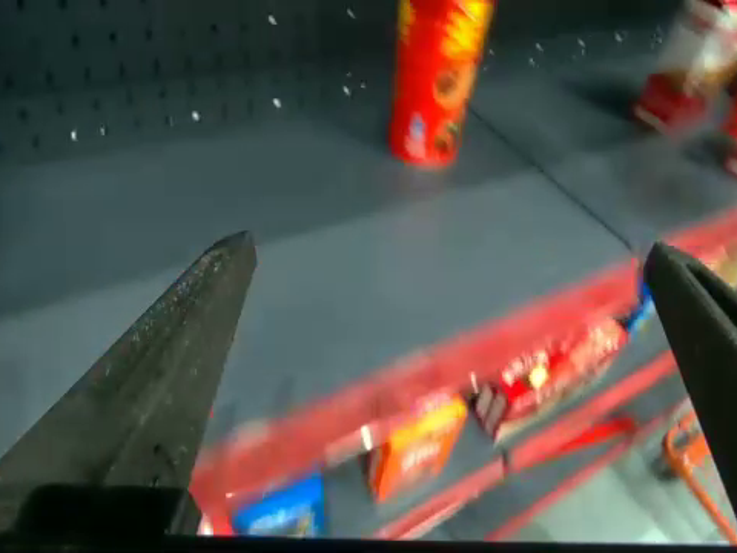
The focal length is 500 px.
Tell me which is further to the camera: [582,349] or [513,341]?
[582,349]

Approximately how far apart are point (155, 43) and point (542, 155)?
0.35 m

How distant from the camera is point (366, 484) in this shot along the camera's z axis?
0.66 m

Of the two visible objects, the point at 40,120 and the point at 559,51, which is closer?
the point at 40,120

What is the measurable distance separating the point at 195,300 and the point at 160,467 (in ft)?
0.11

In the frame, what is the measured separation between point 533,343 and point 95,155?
14.81 inches

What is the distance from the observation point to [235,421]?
0.912 ft

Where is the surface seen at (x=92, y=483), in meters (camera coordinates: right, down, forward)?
(-0.037, 0.028, 0.070)

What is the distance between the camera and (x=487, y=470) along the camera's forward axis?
705mm

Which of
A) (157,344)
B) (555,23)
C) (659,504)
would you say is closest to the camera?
(157,344)

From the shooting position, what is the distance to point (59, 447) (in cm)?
7.4

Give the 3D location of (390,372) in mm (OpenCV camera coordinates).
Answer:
(14, 59, 309)

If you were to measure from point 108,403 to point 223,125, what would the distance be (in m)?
0.43

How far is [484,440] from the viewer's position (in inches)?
28.40

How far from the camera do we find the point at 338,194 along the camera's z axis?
420 millimetres

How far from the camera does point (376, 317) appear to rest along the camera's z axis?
0.34 meters

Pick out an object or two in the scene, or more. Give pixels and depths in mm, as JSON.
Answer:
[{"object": "upright can", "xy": [436, 76], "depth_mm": 402}]

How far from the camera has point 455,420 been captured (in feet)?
1.90
